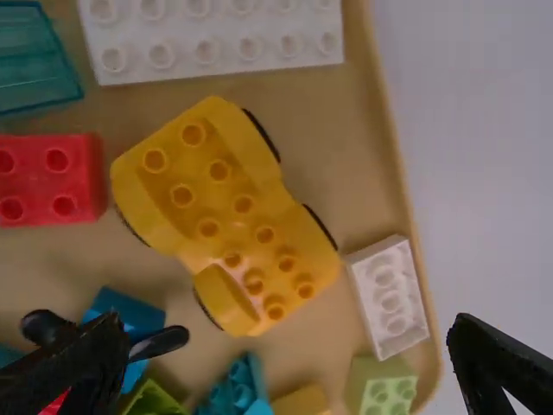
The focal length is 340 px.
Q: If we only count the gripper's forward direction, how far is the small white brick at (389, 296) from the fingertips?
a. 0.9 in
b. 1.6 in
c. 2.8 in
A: c
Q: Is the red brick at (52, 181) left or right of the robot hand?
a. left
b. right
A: a
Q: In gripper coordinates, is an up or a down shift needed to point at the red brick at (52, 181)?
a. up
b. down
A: a
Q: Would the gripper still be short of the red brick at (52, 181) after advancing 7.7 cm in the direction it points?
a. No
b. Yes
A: a
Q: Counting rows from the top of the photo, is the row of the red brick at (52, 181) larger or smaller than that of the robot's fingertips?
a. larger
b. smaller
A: b
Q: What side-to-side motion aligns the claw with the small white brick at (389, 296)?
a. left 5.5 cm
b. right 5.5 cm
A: b
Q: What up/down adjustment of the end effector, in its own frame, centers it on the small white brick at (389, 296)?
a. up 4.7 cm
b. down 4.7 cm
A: b
